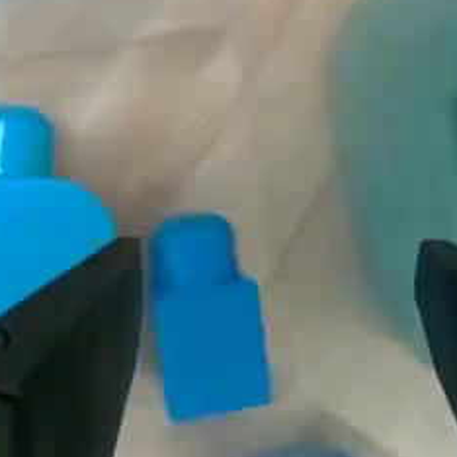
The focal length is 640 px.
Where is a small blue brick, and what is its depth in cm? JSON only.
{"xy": [207, 321], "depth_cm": 18.3}
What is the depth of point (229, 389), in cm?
18.5
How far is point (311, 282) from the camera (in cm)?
23.6
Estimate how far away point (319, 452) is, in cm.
23.5
